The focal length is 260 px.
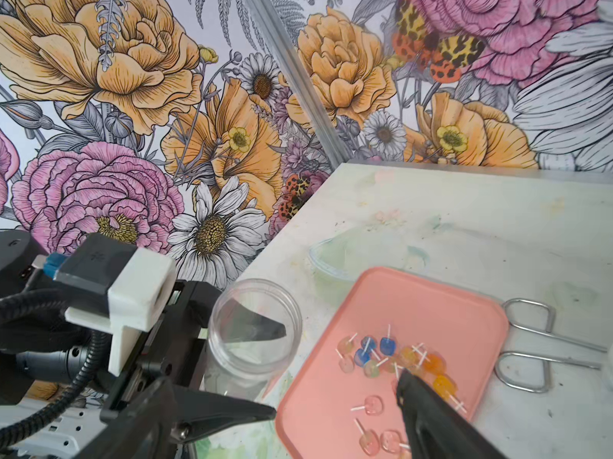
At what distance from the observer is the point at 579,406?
0.266m

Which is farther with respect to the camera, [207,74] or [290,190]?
[290,190]

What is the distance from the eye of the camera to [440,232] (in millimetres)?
482

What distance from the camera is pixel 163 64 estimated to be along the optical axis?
1.847ft

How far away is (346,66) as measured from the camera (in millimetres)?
613

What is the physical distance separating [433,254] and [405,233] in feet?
0.238

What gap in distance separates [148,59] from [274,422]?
71.3 centimetres

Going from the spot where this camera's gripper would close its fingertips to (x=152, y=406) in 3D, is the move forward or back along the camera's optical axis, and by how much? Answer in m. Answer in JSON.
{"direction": "back", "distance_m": 0.021}

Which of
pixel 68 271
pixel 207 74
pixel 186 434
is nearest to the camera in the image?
pixel 68 271

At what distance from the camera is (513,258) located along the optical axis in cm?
39.1

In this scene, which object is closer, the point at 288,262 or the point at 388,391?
the point at 388,391

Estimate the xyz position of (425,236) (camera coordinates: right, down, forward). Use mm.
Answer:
(216, 14, 491)

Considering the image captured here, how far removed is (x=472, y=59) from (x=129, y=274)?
54.5 cm

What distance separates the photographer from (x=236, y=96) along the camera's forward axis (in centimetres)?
66.3

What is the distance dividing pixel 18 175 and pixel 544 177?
0.959 m

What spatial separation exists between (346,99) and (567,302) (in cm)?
56.3

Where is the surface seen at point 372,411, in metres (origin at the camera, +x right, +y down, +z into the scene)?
(0.087, 0.228, 0.342)

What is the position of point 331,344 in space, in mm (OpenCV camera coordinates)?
(40, 185, 437)

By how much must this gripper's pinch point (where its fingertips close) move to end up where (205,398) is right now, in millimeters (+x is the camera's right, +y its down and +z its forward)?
(-60, 49, 67)

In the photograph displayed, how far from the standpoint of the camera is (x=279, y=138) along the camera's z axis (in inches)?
29.60

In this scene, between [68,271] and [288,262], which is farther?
[288,262]

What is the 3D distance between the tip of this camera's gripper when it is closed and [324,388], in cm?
35.0

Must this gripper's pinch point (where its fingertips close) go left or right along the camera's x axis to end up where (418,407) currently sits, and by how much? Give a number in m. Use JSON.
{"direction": "right", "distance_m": 0.041}

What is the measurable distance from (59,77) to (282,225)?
59.5 centimetres

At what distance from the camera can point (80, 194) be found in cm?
53.0

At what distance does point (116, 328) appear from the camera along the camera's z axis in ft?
0.447

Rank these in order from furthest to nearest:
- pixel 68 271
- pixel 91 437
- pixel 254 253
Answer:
pixel 254 253, pixel 91 437, pixel 68 271
